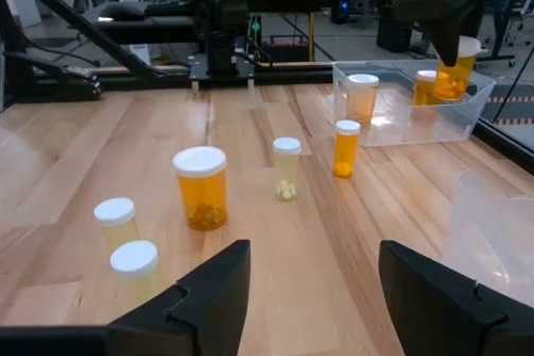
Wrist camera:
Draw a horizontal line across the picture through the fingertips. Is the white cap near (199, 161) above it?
Yes
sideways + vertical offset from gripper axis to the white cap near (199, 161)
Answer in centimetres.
Left by 8.7 cm; down by 2.3 cm
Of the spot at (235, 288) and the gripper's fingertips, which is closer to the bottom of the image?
The spot at (235, 288)
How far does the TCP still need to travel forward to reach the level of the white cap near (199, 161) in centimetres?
19.3 cm
